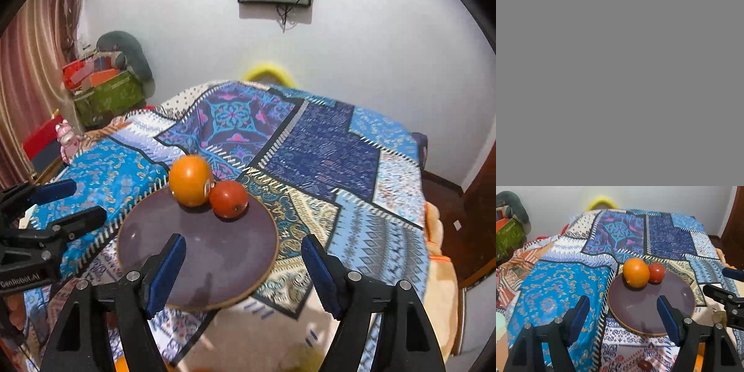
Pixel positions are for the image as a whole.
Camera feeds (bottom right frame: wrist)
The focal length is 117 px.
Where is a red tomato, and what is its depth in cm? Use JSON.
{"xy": [656, 272], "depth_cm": 26.9}
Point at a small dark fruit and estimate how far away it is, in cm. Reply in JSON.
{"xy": [644, 365], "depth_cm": 13.8}
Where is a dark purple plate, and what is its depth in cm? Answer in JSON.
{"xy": [642, 315], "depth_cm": 21.4}
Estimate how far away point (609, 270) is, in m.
0.278
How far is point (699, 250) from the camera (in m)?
0.399
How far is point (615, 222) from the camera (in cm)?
41.8
